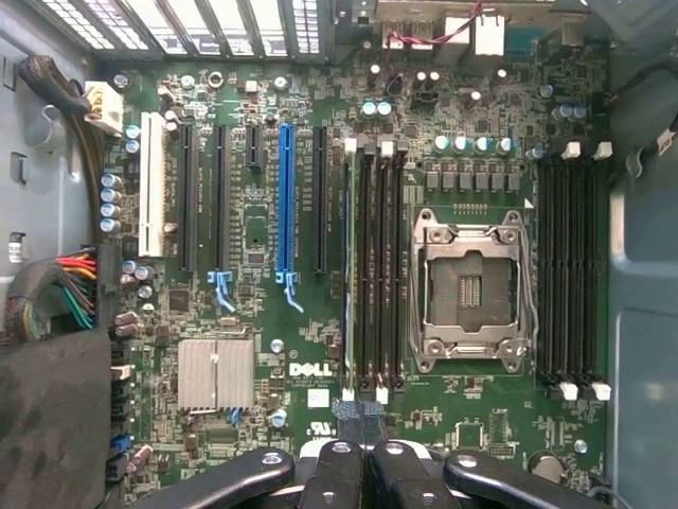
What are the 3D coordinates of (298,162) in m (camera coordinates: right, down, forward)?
(-0.026, -0.062, 0.267)

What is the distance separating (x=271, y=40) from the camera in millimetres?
242

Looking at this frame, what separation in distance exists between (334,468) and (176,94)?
0.830 feet

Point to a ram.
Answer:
[348, 266]

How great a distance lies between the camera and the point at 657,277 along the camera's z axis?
0.235 m

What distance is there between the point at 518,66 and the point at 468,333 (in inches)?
6.99

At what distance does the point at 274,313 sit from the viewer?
26.6cm

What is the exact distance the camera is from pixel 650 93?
0.780ft

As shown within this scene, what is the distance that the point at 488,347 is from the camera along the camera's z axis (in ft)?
0.869

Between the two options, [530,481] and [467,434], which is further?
[467,434]

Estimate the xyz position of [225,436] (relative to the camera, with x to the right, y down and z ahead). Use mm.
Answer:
(-72, 112, 264)

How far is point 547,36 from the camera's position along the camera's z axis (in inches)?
10.41

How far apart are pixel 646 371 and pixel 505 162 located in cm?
15.0

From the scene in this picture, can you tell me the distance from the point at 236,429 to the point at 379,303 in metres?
0.121

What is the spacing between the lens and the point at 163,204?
0.263 metres

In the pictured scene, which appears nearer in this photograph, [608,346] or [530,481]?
[530,481]

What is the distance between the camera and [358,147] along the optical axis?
10.40 inches
